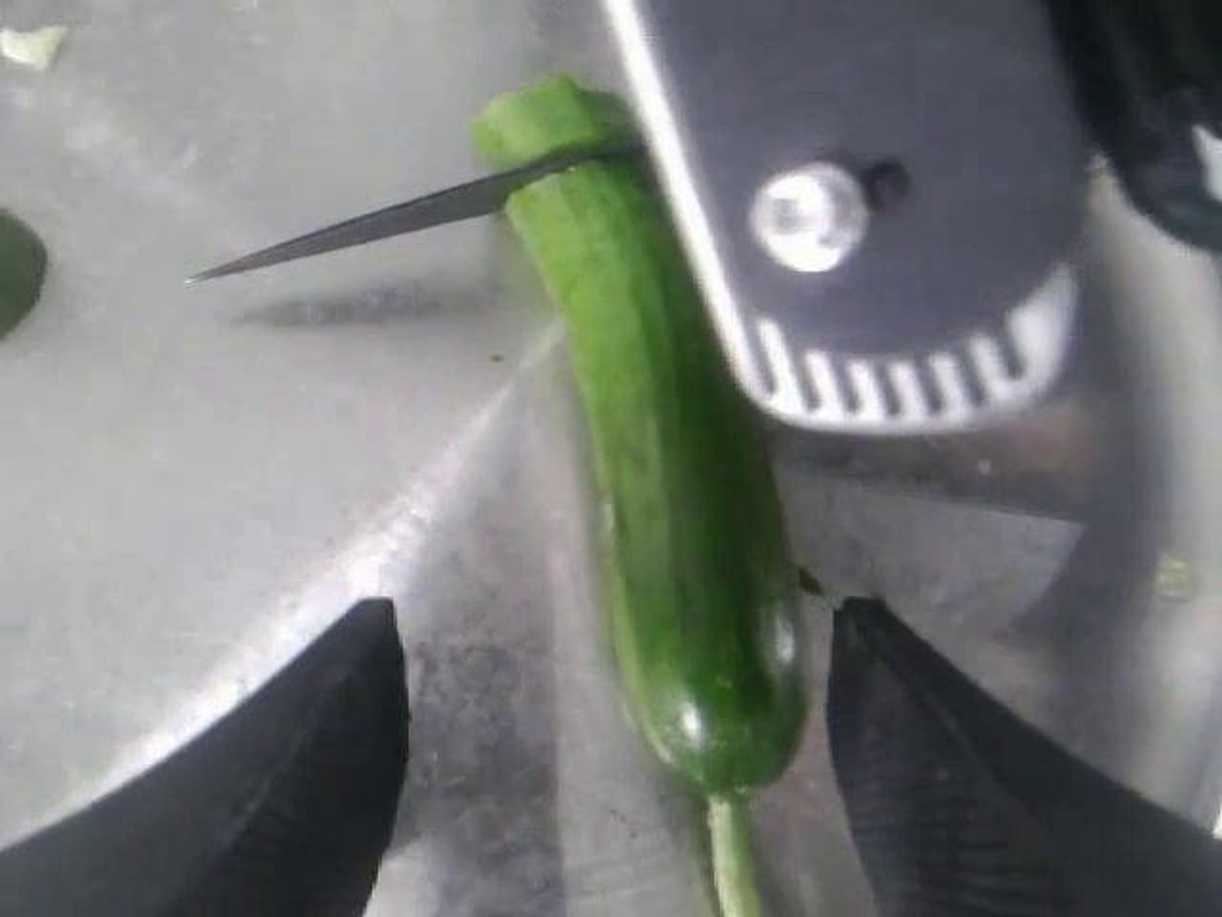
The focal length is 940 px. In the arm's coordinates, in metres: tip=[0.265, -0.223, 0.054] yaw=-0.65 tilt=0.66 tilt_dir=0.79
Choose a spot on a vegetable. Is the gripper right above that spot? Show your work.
Vegetable: at (669, 497)
Spot straight below the gripper: (601, 672)
Gap right in the picture ≈ 0.005 m
Gap up in the picture ≈ 0.021 m
Picture right, in the arm's axes = (cos(yaw), sin(yaw)) = (cos(-0.65), sin(-0.65)) = (0.796, -0.605)
Picture up, in the arm's axes = (-sin(yaw), cos(yaw)) = (0.605, 0.796)
Move = gap right × picture right + gap up × picture up = 0.005 × (0.796, -0.605) + 0.021 × (0.605, 0.796) = (0.017, 0.014) m
New position = tip + move = (0.265, -0.223) + (0.017, 0.014) = (0.282, -0.209) m
Length of the move = √(0.017² + 0.014²) = 0.022 m
Lined up (within 0.02 m)? 0.022 ≥ 0.02, so no
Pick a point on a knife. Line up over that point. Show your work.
Knife: at (411, 214)
Spot straight below the gripper: (601, 672)
Gap right in the picture ≈ -0.034 m
Gap up in the picture ≈ 0.076 m
Picture right, in the arm's axes = (cos(yaw), sin(yaw)) = (cos(-0.65), sin(-0.65)) = (0.796, -0.605)
Picture up, in the arm's axes = (-sin(yaw), cos(yaw)) = (0.605, 0.796)
Move = gap right × picture right + gap up × picture up = -0.034 × (0.796, -0.605) + 0.076 × (0.605, 0.796) = (0.019, 0.081) m
New position = tip + move = (0.265, -0.223) + (0.019, 0.081) = (0.284, -0.142) m
Length of the move = √(0.019² + 0.081²) = 0.083 m
Lined up before moving (within 0.02 m)? 0.083 ≥ 0.02, so no
